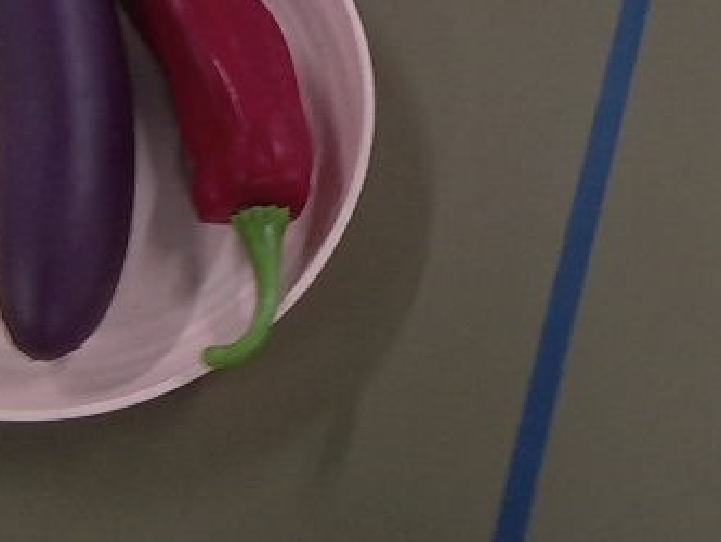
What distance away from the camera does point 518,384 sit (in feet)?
1.100

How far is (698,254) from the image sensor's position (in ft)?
1.121

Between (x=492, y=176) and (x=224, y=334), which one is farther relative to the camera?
(x=492, y=176)

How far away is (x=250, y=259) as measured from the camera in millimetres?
312

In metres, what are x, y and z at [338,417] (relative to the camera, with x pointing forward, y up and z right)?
(0.336, -0.047, -0.007)

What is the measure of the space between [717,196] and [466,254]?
0.304 ft

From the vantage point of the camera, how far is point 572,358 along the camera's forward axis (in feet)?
1.103

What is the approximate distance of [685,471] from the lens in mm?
328

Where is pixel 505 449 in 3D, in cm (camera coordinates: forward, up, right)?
(33.1, -5.8, 4.8)

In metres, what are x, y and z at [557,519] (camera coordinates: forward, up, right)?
(0.326, -0.080, 0.064)

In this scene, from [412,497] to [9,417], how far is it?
12.3 centimetres

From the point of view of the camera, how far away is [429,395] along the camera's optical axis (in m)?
0.336

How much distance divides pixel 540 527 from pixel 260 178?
142 millimetres

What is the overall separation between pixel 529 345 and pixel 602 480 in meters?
0.050

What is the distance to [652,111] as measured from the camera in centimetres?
35.3

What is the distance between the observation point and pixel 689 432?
0.330 meters

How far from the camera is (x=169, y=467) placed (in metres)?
0.335

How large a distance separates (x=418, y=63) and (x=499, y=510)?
0.157 meters

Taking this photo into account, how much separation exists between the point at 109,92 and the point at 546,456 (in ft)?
0.591

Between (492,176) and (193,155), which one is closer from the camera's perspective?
(193,155)
